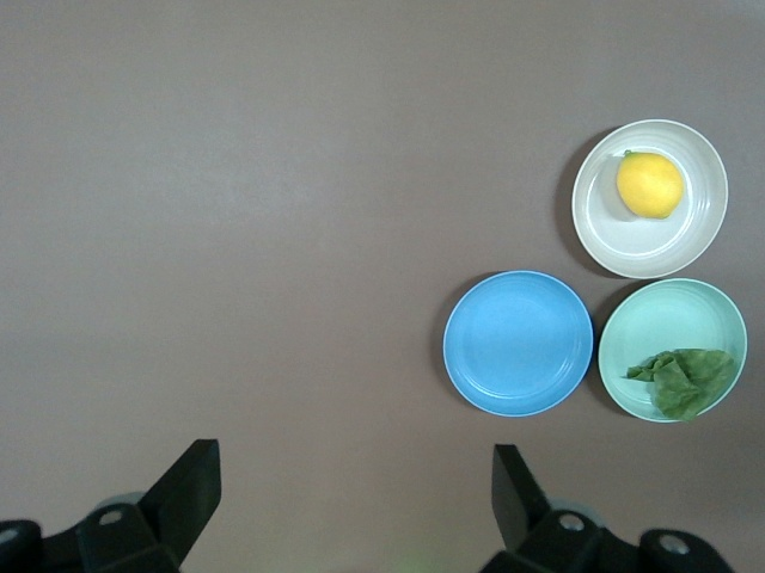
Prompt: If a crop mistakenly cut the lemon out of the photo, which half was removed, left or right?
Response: Right

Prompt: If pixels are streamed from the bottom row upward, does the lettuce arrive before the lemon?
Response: Yes

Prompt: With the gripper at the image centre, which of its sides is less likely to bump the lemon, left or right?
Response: Left

